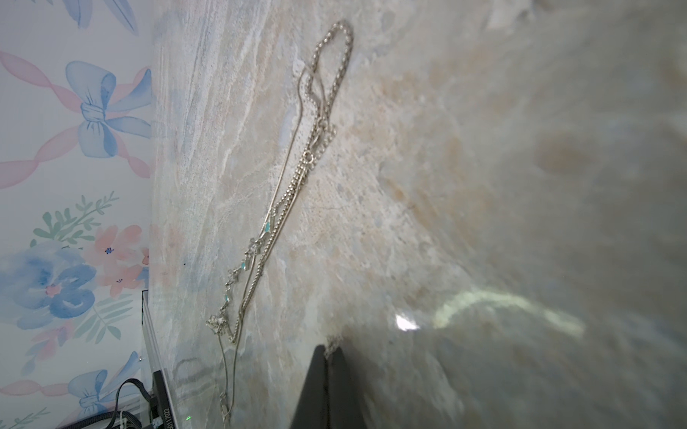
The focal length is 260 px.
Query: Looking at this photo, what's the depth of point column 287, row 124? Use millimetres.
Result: That's 122 millimetres.
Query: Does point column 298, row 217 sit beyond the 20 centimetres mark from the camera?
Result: No
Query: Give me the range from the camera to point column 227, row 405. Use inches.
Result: 7.2 inches or so.
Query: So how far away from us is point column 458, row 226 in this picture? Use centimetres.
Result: Point column 458, row 226 sits about 6.6 centimetres away.
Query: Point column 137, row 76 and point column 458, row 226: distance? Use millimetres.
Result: Close to 608 millimetres.
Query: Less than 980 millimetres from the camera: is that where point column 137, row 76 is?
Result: Yes
